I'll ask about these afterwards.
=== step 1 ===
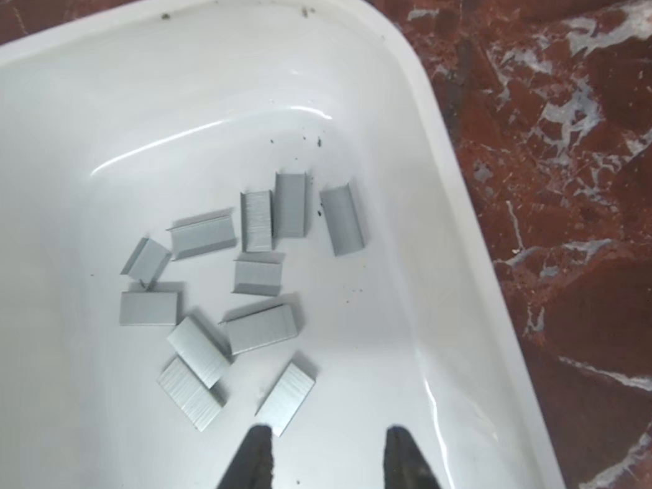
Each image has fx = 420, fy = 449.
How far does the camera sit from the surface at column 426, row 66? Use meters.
0.185
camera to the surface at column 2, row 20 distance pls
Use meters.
0.189
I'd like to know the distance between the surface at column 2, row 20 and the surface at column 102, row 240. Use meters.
0.115
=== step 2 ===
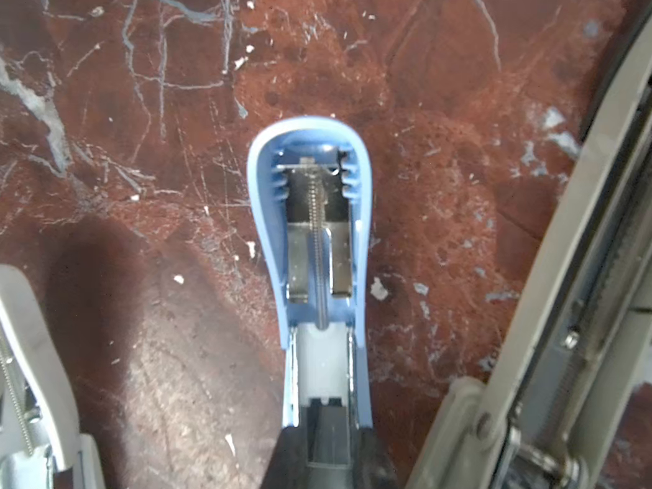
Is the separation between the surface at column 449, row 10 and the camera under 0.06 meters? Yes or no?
No.
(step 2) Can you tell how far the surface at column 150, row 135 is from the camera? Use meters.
0.143
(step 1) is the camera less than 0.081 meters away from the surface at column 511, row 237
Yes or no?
No.
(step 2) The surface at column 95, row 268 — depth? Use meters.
0.142
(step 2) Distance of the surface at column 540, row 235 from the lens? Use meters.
0.127
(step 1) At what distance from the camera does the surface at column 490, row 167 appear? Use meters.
0.182
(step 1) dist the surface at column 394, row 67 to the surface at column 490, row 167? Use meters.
0.082
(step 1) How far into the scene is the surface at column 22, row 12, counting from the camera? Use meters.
0.189
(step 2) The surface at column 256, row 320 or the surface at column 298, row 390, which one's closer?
surface at column 298, row 390
